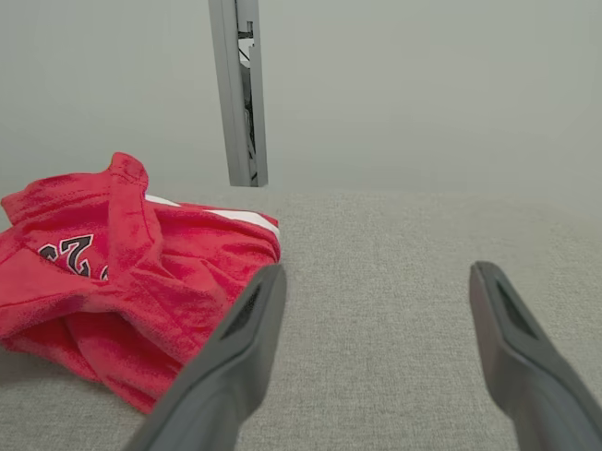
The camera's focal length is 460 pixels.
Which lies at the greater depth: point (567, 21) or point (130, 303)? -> point (567, 21)
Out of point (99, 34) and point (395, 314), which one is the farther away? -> point (99, 34)
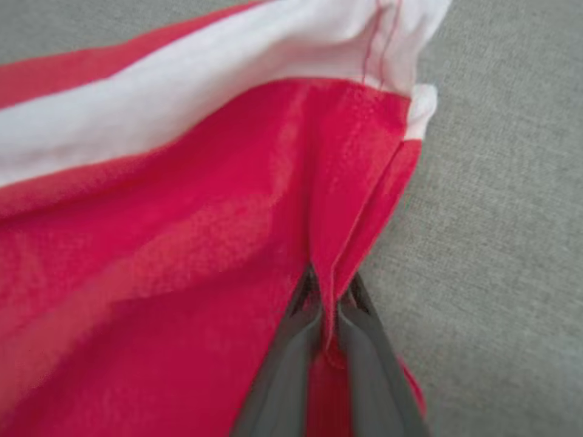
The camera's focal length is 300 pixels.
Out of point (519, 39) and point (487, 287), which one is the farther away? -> point (519, 39)
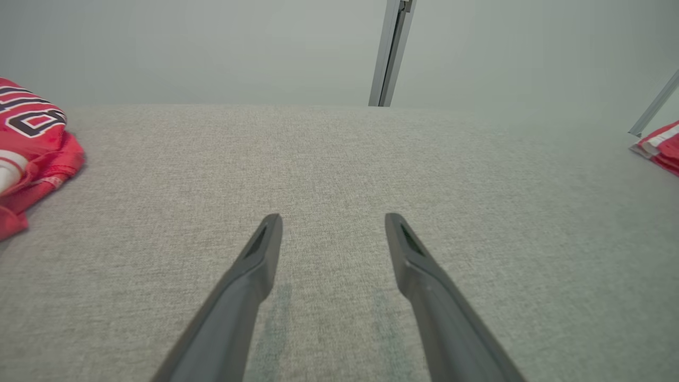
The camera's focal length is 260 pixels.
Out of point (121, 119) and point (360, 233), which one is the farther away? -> point (121, 119)
